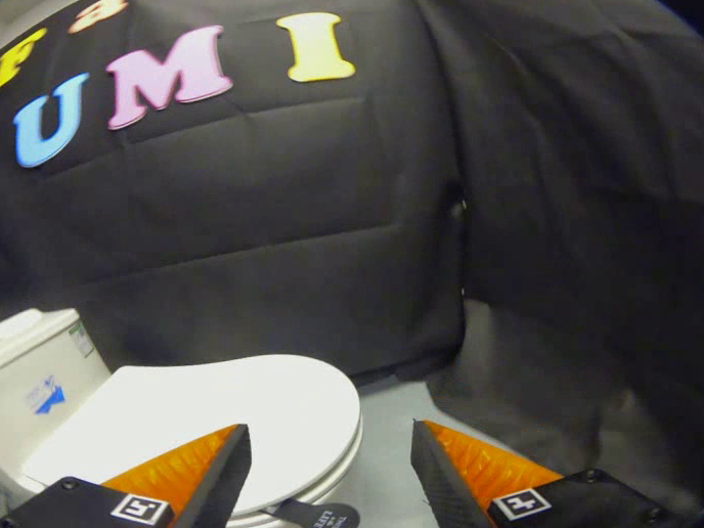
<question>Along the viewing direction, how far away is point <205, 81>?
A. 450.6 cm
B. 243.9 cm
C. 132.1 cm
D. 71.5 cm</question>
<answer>D</answer>
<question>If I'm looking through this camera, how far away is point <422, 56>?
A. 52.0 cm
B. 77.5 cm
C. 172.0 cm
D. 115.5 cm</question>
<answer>B</answer>
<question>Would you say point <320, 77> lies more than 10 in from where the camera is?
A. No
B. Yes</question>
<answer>B</answer>
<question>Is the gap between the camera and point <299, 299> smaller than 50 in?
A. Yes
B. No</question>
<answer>A</answer>
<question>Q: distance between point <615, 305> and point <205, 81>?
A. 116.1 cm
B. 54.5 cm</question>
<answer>A</answer>
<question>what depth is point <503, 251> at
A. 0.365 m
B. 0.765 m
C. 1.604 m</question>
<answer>B</answer>
